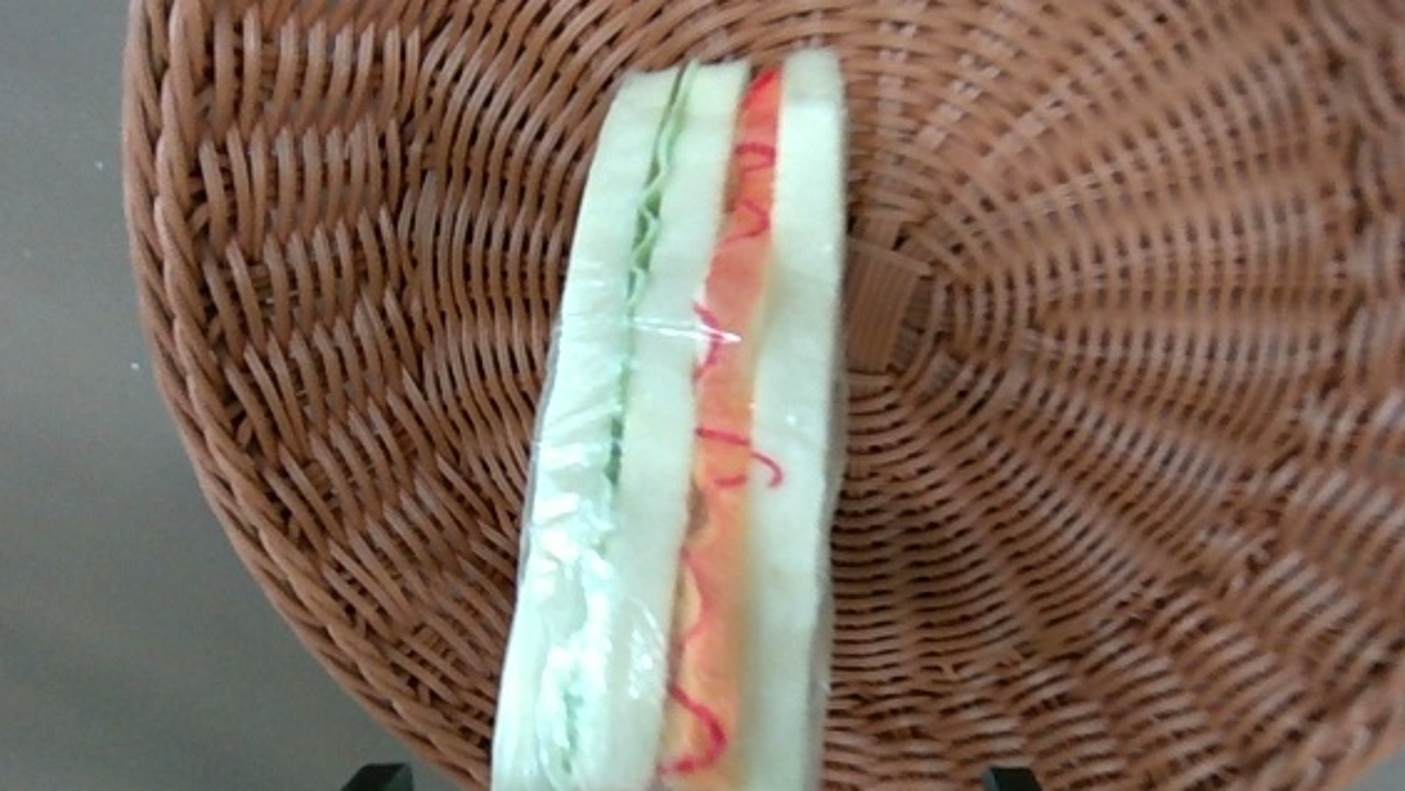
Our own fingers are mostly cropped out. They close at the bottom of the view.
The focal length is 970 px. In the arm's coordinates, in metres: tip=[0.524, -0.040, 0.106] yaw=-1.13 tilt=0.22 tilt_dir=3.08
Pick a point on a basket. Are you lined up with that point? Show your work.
Basket: pixel (1204, 496)
Where the gripper would land: (706, 782)
Error right in the image ~ 0.106 m
Error up in the image ~ 0.019 m
Image right, in the arm's axes = (cos(yaw), sin(yaw)) = (cos(-1.13), sin(-1.13)) = (0.427, -0.904)
Image up, in the arm's axes = (-sin(yaw), cos(yaw)) = (0.904, 0.427)
Move = error right * image right + error up * image up = 0.106 * (0.427, -0.904) + 0.019 * (0.904, 0.427) = (0.062, -0.088) m
Goal = tip + move = (0.524, -0.040) + (0.062, -0.088) = (0.586, -0.128) m
Distance to move = sqrt(0.062**2 + (-0.088)**2) = 0.108 m
Lined up (within 0.02 m)? 0.108 >= 0.02, so no
